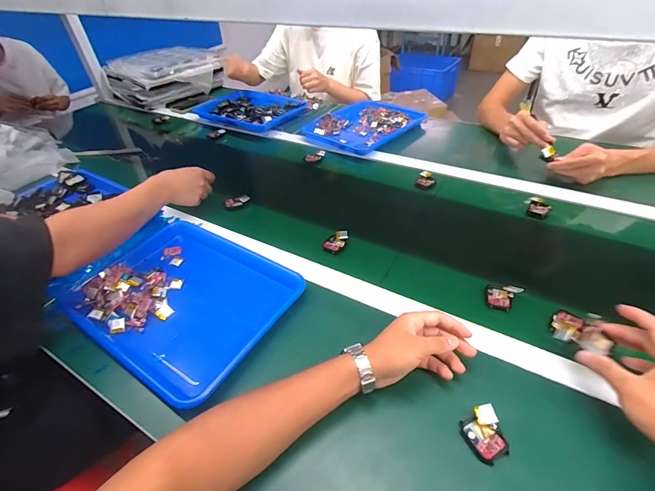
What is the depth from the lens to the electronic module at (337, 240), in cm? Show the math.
Edges: (327, 252), (348, 231)
Physical size across the line of sight: about 5.5 cm
Size in the image = sqrt((348 - 327)^2 + (252 - 231)^2) = 30 px
Focal length: about 340 px
Depth = focal length * physical size / size in the image = 340 * 5.5 / 30 = 62.3 cm
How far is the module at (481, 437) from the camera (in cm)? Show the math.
Edges: (474, 407), (496, 458)
Physical size across the line of sight: about 6.2 cm
Size in the image = sqrt((496 - 474)^2 + (458 - 407)^2) = 56 px
Depth = focal length * physical size / size in the image = 340 * 6.2 / 56 = 37.6 cm
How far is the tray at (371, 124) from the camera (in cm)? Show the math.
Edges: (300, 131), (427, 116)
Physical size across the line of sight: about 38.5 cm
Size in the image = sqrt((427 - 300)^2 + (131 - 116)^2) = 128 px
Depth = focal length * physical size / size in the image = 340 * 38.5 / 128 = 102.3 cm
